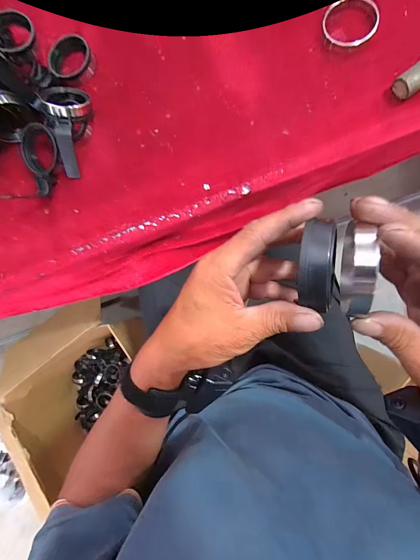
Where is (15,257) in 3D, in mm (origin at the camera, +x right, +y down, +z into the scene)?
(-314, -36, 419)

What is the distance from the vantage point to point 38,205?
16.82 inches

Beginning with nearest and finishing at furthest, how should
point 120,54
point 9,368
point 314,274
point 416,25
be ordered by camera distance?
point 314,274 < point 416,25 < point 120,54 < point 9,368

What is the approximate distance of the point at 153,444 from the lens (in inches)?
11.55

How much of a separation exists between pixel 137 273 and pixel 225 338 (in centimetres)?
29.0

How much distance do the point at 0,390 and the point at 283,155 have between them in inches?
47.00

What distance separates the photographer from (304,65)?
1.223 ft

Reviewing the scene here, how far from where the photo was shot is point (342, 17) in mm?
359

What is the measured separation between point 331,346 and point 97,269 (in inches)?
16.03

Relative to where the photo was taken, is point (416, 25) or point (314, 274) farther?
point (416, 25)

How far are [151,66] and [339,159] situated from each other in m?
0.328

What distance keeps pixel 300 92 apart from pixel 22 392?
3.732 feet

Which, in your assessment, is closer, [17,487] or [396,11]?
[396,11]

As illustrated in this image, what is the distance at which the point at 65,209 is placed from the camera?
0.421 m

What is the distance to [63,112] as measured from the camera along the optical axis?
386 mm

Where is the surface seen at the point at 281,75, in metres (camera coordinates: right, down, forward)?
(0.104, -0.295, 0.376)

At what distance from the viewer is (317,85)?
0.368 m

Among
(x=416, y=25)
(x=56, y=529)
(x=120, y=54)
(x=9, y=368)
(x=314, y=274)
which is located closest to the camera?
(x=314, y=274)

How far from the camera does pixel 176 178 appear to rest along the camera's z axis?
395 millimetres

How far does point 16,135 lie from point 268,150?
1.330ft

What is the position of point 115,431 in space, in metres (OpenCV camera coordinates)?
(-0.095, 0.153, 0.262)

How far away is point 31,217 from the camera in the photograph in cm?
42.6

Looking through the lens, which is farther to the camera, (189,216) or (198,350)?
(189,216)
